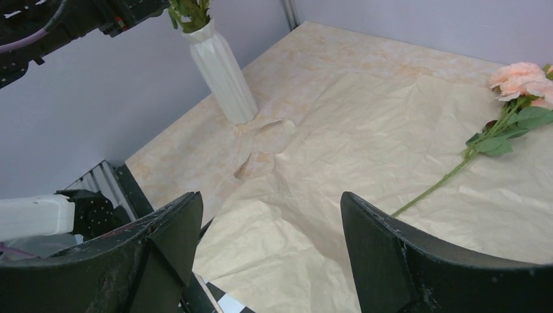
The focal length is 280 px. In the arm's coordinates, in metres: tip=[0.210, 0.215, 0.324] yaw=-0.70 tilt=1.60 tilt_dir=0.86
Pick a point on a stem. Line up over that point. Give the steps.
Stem: pixel (473, 154)
Going straight down, the gripper lands: below the image
Offset right in the image ≈ 0.253 m
Offset up in the image ≈ 0.221 m
Image right, in the arm's axes = (cos(yaw), sin(yaw)) = (cos(-0.70), sin(-0.70)) = (0.765, -0.644)
Image up, in the arm's axes = (-sin(yaw), cos(yaw)) = (0.644, 0.765)
Move = offset right × image right + offset up × image up = 0.253 × (0.765, -0.644) + 0.221 × (0.644, 0.765) = (0.336, 0.006) m
Goal = tip + move = (0.210, 0.215) + (0.336, 0.006) = (0.546, 0.221) m
Distance to move = √(0.336² + 0.006²) = 0.336 m
Lined up before the move (within 0.02 m)? 0.336 ≥ 0.02, so no
